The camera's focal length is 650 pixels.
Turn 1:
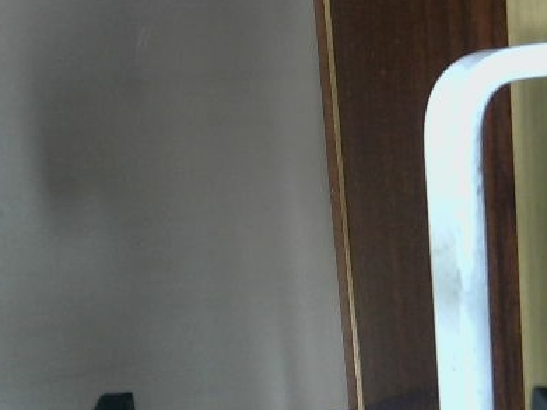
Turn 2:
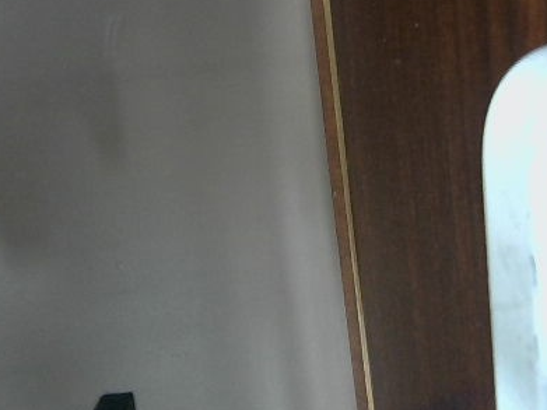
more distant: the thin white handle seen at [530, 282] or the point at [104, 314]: point at [104, 314]
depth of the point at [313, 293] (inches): 10.8
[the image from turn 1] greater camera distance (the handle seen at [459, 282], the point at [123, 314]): point at [123, 314]
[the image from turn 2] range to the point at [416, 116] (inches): 8.0
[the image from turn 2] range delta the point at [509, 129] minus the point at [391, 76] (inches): -3.8
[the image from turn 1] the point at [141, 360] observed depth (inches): 11.3
